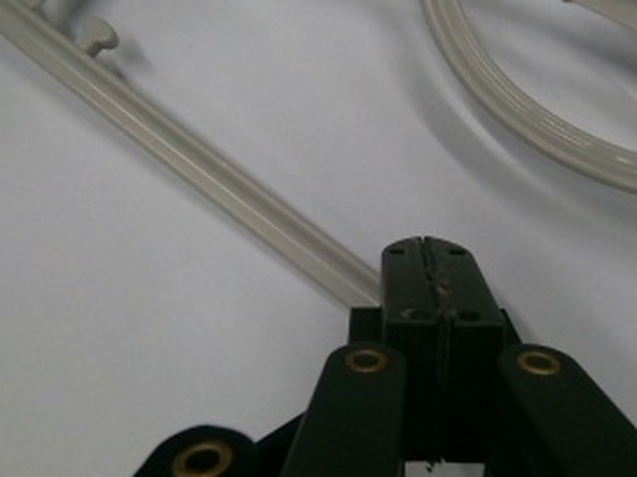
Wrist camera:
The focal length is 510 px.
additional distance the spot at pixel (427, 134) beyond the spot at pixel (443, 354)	7 cm
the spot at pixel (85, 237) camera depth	15 cm
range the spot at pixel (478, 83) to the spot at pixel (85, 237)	12 cm
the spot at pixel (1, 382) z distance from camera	13 cm
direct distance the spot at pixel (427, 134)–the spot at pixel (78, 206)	10 cm
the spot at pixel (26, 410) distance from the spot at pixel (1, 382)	1 cm
